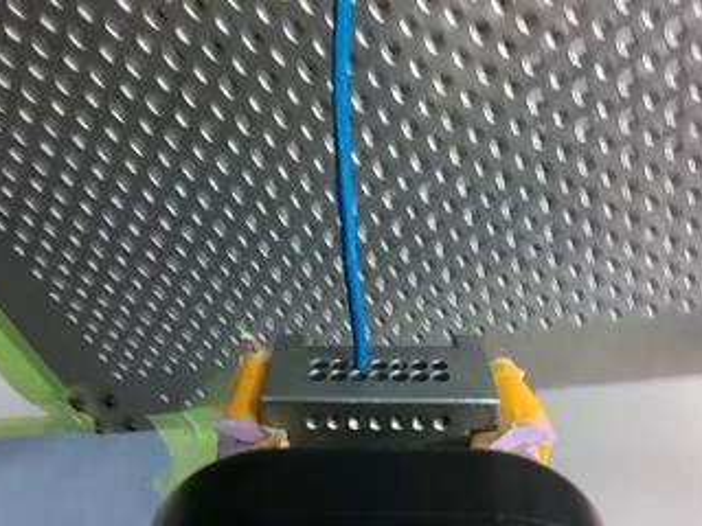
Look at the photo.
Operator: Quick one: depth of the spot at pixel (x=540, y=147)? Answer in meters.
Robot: 0.324
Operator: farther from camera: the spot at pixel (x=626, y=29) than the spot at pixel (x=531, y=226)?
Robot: no
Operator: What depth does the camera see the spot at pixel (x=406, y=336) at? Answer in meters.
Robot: 0.421
